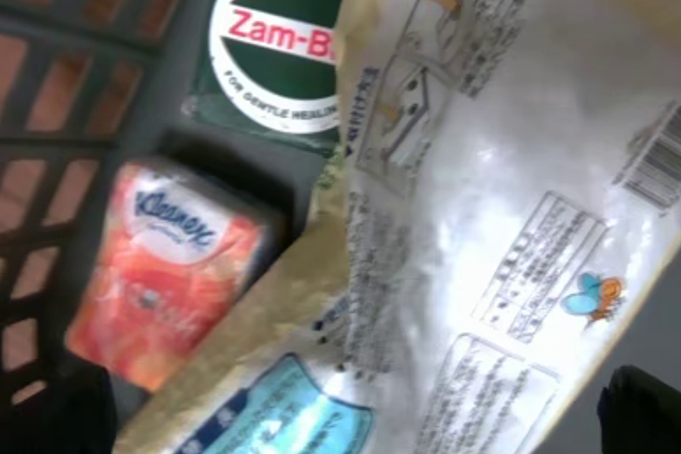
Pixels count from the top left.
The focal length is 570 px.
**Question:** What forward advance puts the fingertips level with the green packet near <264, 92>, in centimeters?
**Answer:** 10.0 centimeters in the pointing direction.

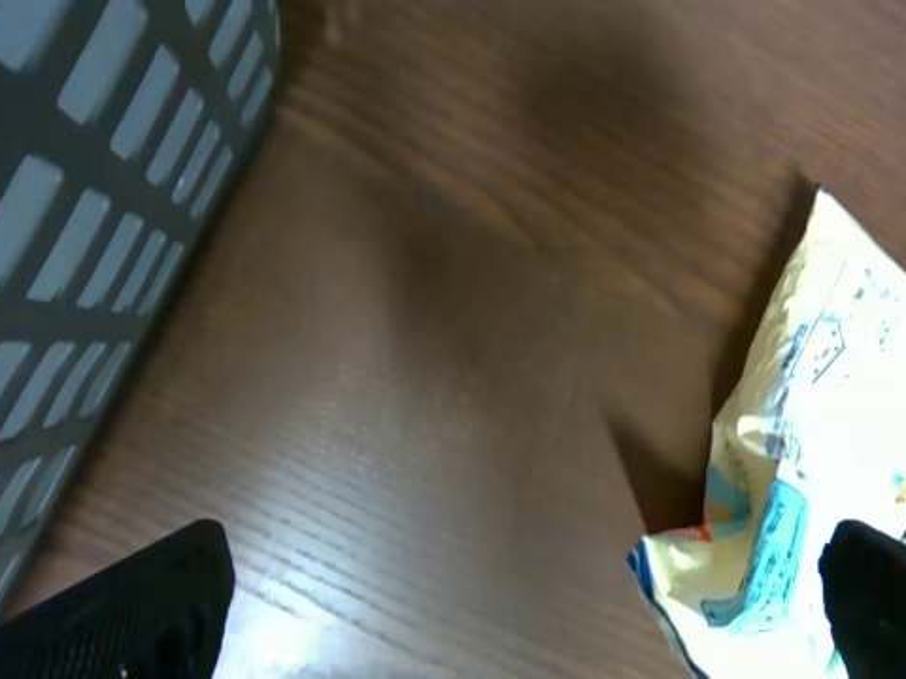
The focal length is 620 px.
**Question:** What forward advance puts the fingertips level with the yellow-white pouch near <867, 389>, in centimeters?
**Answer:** 14.5 centimeters in the pointing direction.

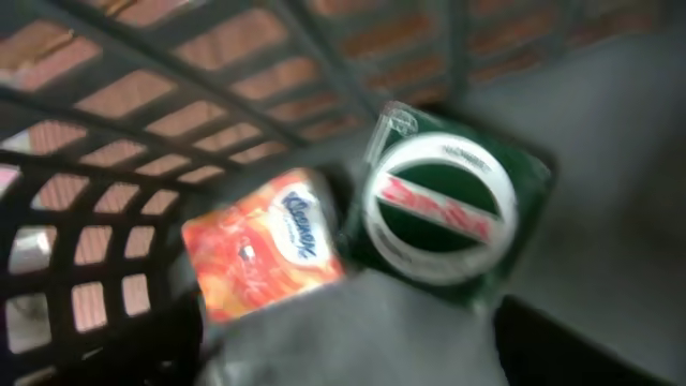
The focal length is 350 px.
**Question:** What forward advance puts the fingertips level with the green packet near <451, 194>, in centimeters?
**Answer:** 4.9 centimeters in the pointing direction.

